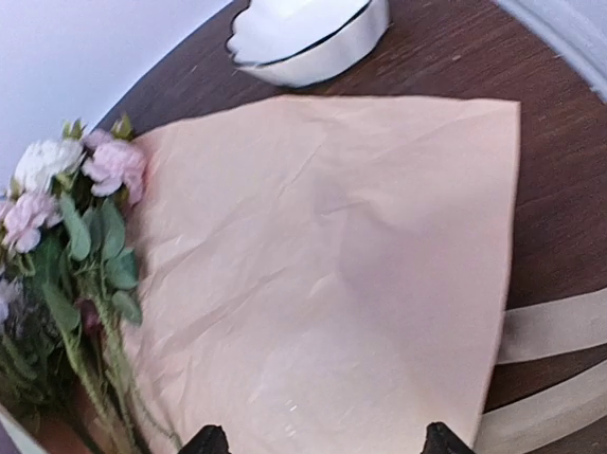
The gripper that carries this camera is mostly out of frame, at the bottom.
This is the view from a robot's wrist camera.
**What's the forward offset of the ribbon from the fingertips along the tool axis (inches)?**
2 inches.

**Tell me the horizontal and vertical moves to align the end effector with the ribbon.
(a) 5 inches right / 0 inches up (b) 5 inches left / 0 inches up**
(a) 5 inches right / 0 inches up

